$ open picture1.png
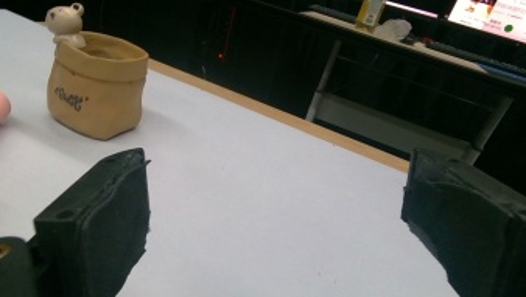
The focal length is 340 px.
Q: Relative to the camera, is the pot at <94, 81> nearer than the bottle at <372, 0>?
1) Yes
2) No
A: 1) Yes
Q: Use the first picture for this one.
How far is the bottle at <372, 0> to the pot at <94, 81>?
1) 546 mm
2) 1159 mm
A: 2) 1159 mm
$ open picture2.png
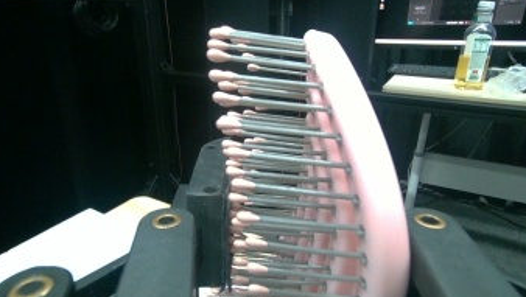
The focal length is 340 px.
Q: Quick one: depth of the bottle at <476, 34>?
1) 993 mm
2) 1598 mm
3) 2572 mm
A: 1) 993 mm
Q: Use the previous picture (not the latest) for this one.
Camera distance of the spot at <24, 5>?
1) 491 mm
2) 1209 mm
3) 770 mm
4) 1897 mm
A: 2) 1209 mm
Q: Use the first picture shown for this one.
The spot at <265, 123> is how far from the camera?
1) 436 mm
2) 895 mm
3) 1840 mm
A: 1) 436 mm
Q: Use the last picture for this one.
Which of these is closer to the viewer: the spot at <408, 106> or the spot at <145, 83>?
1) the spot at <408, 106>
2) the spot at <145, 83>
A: 1) the spot at <408, 106>
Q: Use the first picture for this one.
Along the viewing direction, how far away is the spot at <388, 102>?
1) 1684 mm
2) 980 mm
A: 1) 1684 mm
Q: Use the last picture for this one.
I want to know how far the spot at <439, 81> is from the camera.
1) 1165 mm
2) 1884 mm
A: 1) 1165 mm
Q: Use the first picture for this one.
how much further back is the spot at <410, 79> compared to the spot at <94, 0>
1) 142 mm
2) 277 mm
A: 2) 277 mm
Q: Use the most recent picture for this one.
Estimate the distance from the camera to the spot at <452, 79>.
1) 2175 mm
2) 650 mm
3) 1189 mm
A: 3) 1189 mm
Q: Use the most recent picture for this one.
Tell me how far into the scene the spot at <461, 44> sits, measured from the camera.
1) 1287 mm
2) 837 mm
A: 1) 1287 mm
